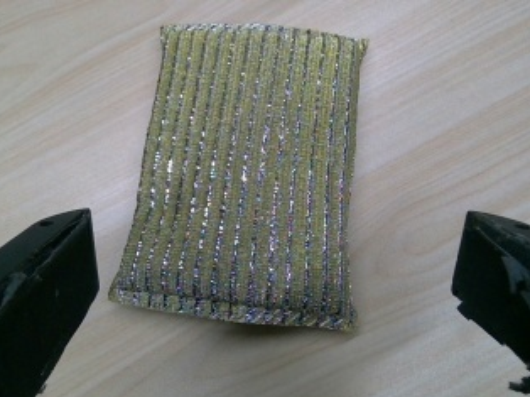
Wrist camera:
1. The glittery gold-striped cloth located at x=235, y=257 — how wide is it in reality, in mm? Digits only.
89
